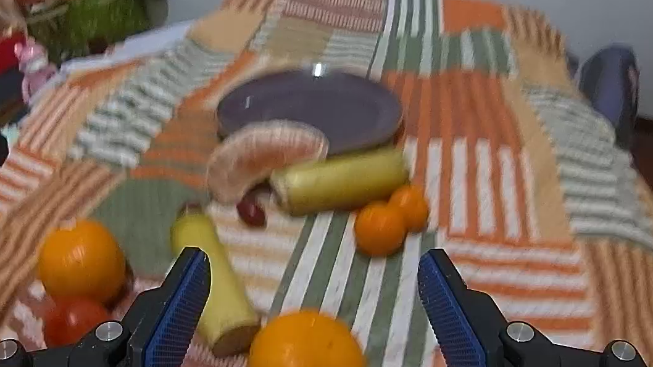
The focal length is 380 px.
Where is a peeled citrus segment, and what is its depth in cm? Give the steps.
Pixel: (259, 150)
Endpoints: (207, 182), (313, 127)
Apparent size = sqrt((313 - 207)^2 + (182 - 127)^2) = 119 px
Physical size: about 9.9 cm
Distance from the camera = focal length * physical size / apparent size = 380 * 9.9 / 119 = 31.6 cm
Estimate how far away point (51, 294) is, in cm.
20.6
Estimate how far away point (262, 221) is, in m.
0.289
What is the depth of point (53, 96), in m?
0.443
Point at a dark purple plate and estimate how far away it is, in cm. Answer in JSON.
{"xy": [355, 111], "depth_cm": 40.1}
